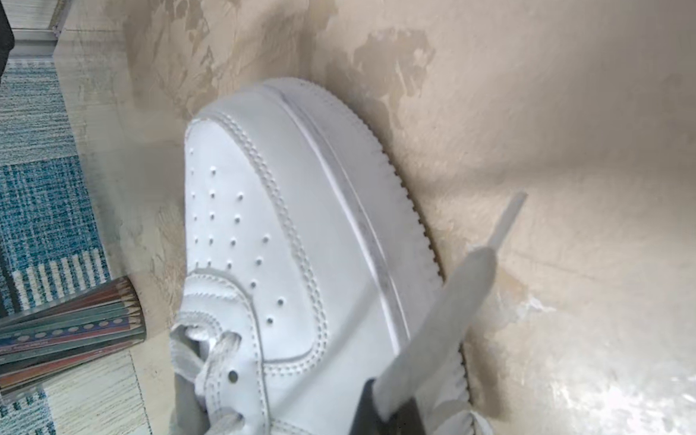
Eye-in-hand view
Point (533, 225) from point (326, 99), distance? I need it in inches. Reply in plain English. Point (533, 225) and point (326, 99) are 3.5 in apart.
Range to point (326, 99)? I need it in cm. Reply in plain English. The depth of point (326, 99) is 15.6 cm.
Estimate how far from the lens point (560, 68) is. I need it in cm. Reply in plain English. Along the camera's viewing axis, point (560, 68) is 10.2 cm out.
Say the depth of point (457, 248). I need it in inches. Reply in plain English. The camera is separated from point (457, 248) by 5.7 in.
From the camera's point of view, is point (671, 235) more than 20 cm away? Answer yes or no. no
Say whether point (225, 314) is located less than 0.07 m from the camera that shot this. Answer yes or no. no
